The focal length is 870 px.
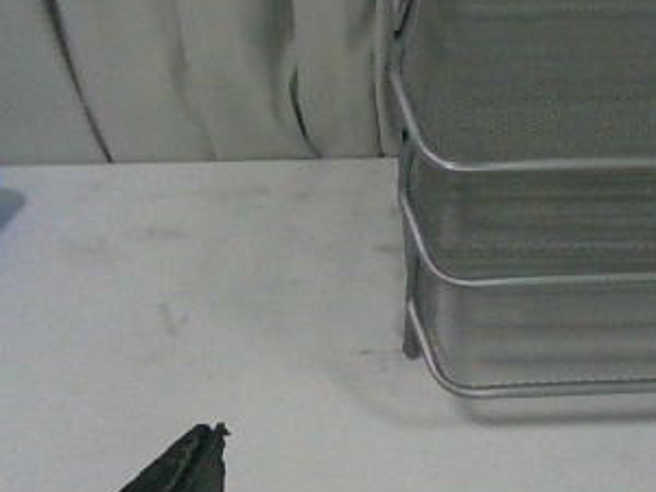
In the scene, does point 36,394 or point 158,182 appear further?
point 158,182

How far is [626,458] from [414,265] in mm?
153

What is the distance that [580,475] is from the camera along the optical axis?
1.445 feet

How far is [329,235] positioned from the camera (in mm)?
675

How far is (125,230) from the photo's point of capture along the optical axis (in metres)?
0.71

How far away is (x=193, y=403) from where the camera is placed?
1.730ft

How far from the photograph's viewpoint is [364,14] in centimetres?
66.4

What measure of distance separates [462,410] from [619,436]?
9.0 cm

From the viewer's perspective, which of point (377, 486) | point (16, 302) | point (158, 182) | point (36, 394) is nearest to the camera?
point (377, 486)

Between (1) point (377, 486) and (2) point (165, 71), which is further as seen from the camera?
(2) point (165, 71)

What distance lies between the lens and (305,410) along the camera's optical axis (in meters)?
0.51

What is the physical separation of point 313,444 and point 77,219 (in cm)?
33.3

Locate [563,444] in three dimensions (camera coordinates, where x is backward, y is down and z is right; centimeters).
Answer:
(-46.0, 10.8, 12.7)

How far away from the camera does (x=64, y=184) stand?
77.8cm

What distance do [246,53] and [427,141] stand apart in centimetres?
33.2

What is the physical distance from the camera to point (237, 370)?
1.798 ft

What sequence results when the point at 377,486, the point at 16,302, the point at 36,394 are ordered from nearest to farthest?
the point at 377,486 → the point at 36,394 → the point at 16,302

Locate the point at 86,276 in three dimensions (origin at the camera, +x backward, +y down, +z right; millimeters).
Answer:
(-656, 22, -168)

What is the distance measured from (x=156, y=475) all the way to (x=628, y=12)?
2.182ft

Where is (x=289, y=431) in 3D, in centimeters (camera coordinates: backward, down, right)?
(-49.7, 10.3, -2.0)

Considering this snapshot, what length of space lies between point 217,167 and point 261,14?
0.522ft

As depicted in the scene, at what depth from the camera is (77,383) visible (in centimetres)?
55.7
